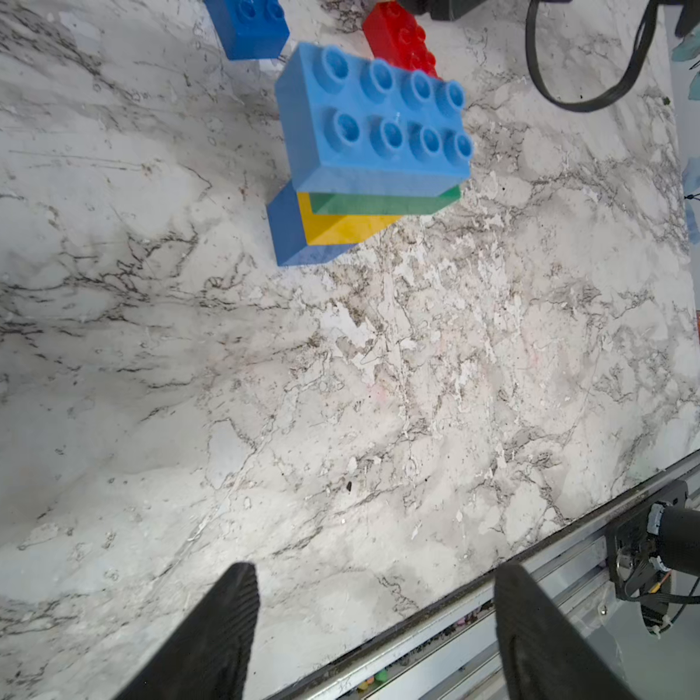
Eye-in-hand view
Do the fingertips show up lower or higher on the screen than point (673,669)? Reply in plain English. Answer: The fingertips are higher in the photo.
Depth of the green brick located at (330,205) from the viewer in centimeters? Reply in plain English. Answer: The z-distance from the camera to the green brick located at (330,205) is 14.1cm.
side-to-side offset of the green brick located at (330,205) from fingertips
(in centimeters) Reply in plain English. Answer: With respect to the gripper tips, the lateral displacement of the green brick located at (330,205) is 1.5cm left.
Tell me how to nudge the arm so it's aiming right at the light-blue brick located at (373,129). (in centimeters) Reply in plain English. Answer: Centering the claw on the light-blue brick located at (373,129) means moving it 0.0cm right and 9.2cm up.
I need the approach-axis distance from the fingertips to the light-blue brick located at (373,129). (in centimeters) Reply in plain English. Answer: Looking down the gripper's axis, the fingertips are behind the light-blue brick located at (373,129) by 7.2cm.
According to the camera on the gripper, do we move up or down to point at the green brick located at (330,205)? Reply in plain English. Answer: Seen from the hand camera, aiming at the green brick located at (330,205) calls for a shift up.
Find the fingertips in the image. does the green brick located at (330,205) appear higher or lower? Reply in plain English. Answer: The green brick located at (330,205) is higher in the image.
